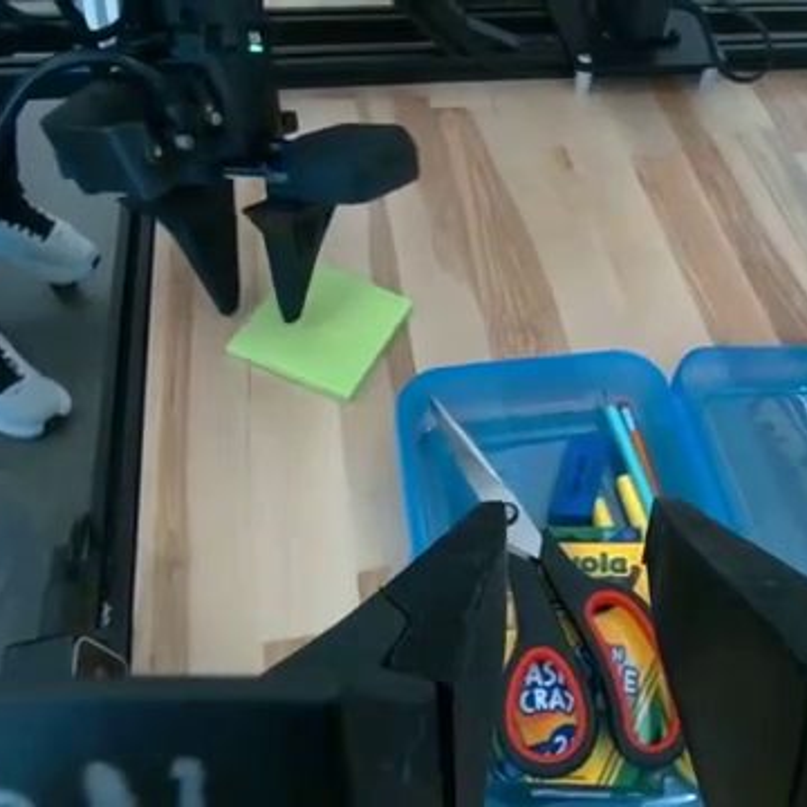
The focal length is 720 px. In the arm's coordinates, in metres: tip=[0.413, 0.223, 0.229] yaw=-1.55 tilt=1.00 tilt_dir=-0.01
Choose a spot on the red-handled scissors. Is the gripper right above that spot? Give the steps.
Red-handled scissors: at (554, 675)
Going straight down, the gripper lands at: (512, 766)
Gap right in the image ≈ 0.017 m
Gap up in the image ≈ 0.033 m
Image right, in the arm's axes = (cos(yaw), sin(yaw)) = (cos(-1.55), sin(-1.55)) = (0.021, -1.000)
Image up, in the arm's axes = (-sin(yaw), cos(yaw)) = (1.000, 0.021)
Move = gap right * image right + gap up * image up = 0.017 * (0.021, -1.000) + 0.033 * (1.000, 0.021) = (0.033, -0.016) m
Goal = tip + move = (0.413, 0.223) + (0.033, -0.016) = (0.446, 0.207) m
Distance to move = sqrt(0.033^2 + (-0.016)^2) = 0.037 m
Lined up (within 0.02 m)? 0.037 >= 0.02, so no
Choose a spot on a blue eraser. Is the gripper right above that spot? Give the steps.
Blue eraser: at (583, 458)
Going straight down, the gripper lands at: (512, 766)
Gap right in the image ≈ 0.038 m
Gap up in the image ≈ 0.150 m
Image right, in the arm's axes = (cos(yaw), sin(yaw)) = (cos(-1.55), sin(-1.55)) = (0.021, -1.000)
Image up, in the arm's axes = (-sin(yaw), cos(yaw)) = (1.000, 0.021)
Move = gap right * image right + gap up * image up = 0.038 * (0.021, -1.000) + 0.150 * (1.000, 0.021) = (0.151, -0.035) m
Goal = tip + move = (0.413, 0.223) + (0.151, -0.035) = (0.564, 0.188) m
Distance to move = sqrt(0.151^2 + (-0.035)^2) = 0.155 m
Lined up (within 0.02 m)? 0.155 >= 0.02, so no
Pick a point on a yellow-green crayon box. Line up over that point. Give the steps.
Yellow-green crayon box: at (608, 561)
Going straight down, the gripper lands at: (512, 766)
Gap right in the image ≈ 0.042 m
Gap up in the image ≈ 0.083 m
Image right, in the arm's axes = (cos(yaw), sin(yaw)) = (cos(-1.55), sin(-1.55)) = (0.021, -1.000)
Image up, in the arm's axes = (-sin(yaw), cos(yaw)) = (1.000, 0.021)
Move = gap right * image right + gap up * image up = 0.042 * (0.021, -1.000) + 0.083 * (1.000, 0.021) = (0.084, -0.040) m
Goal = tip + move = (0.413, 0.223) + (0.084, -0.040) = (0.497, 0.183) m
Distance to move = sqrt(0.084^2 + (-0.040)^2) = 0.093 m
Lined up before the move (within 0.02 m)? 0.093 >= 0.02, so no
